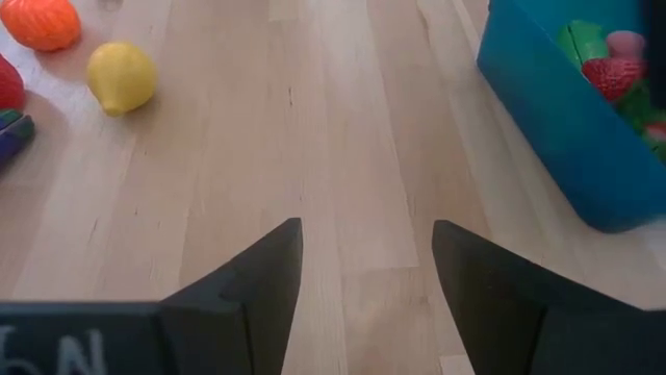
Q: Asked which side of the strawberry at (611, 73) the yellow lemon is on, which answer would be a lie, right or left?
(A) right (B) left
A: A
Q: Moving leftward in the image from the yellow lemon, is the gripper heading away from or toward the strawberry at (611, 73)?
(A) away from (B) toward
A: A
Q: If the image is revealed gradually from the bottom up, which of the strawberry at (611, 73) or the blue tupperware appears last?
(A) the strawberry (B) the blue tupperware
A: A
